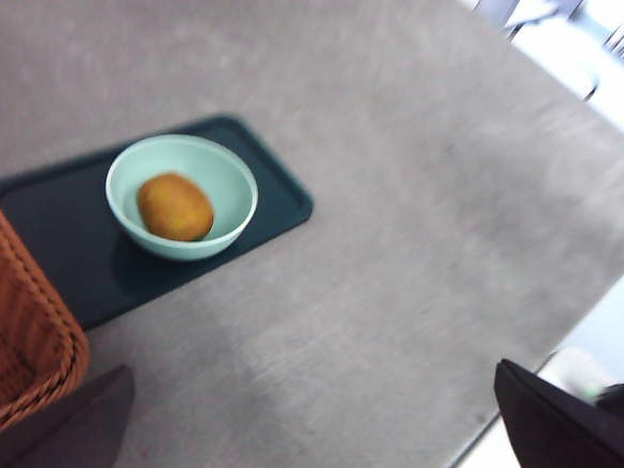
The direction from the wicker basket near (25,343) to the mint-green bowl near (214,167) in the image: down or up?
up
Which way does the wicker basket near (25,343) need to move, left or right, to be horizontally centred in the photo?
right
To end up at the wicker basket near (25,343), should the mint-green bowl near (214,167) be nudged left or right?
left
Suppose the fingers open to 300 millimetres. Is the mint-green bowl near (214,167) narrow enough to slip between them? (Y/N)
Y
